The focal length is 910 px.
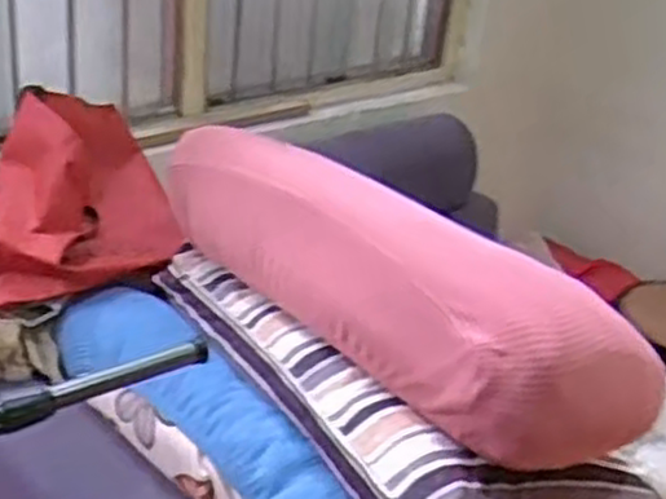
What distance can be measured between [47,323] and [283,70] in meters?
0.987

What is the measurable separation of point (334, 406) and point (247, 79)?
1.162 meters

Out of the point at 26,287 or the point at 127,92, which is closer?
the point at 26,287

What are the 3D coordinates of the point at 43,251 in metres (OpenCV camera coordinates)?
(-0.439, 0.003, 1.371)

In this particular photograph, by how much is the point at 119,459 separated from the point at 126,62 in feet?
2.991

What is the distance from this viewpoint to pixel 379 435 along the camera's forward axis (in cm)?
105.7

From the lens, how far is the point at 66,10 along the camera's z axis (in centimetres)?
172.7

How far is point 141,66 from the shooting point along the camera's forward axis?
1.878 meters

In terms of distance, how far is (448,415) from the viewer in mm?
1037

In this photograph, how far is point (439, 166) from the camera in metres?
2.077

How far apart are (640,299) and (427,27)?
0.998 metres

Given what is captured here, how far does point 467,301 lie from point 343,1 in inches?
57.19

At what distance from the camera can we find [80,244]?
5.161 feet

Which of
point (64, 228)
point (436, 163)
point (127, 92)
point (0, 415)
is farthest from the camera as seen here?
point (436, 163)

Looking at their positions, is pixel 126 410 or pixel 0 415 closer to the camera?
pixel 0 415

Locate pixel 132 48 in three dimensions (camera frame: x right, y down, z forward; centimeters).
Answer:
(-40.9, -41.1, 185.2)

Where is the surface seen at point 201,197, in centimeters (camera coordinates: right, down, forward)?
(-20.1, -8.0, 138.5)

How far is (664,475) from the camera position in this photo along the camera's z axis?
1923 millimetres

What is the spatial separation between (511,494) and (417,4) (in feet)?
5.685

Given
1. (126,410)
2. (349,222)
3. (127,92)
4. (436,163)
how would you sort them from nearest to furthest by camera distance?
(349,222) → (126,410) → (127,92) → (436,163)

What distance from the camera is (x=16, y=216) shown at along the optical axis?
4.684 ft

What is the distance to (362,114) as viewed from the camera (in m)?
2.333

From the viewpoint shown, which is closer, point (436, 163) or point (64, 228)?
point (64, 228)
